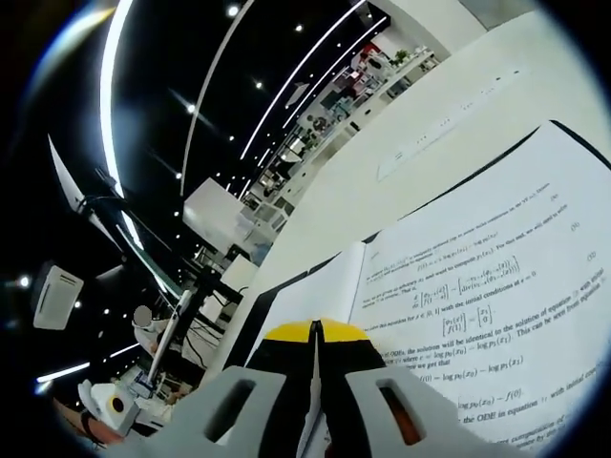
(1) Going by depth from the camera, is point <291, 198> the nearer one relative to point <355, 116>? Write 1 for yes and 0 for no.
Solution: 0
(2) Going by depth from the camera, is point <278, 324> the nearer one relative to point <243, 213>? Write 1 for yes and 0 for no.
Solution: 1
(3) Going by depth from the camera, is point <152, 272> the nearer one relative to point <368, 131>? Write 1 for yes and 0 for no.
Solution: 1
(4) the depth at point <294, 116>? Measure in m. Roughly is fine.
Solution: It's roughly 5.3 m from the lens.
(5) How much distance lies between point <243, 213> and point <355, 116>, point to point? Measure in m. Roughly is fine.
Solution: Estimated: 2.7 m.
